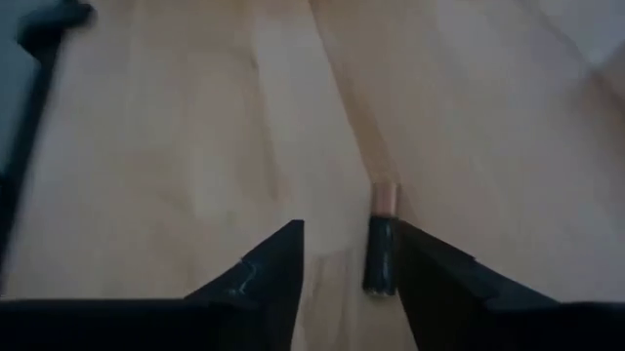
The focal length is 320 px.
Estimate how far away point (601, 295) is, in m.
0.12
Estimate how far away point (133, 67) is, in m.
0.23
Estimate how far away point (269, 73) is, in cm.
20.9
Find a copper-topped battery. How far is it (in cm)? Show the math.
Pixel: (385, 189)
Endpoints: (372, 199), (397, 200)
Size in pixels = √((397 - 372)² + (200 - 199)²) = 25 px
Actual size ≈ 1.2 cm
Distance from the camera = focal length · actual size / size in pixels = 320 · 1.2 / 25 = 15.4 cm
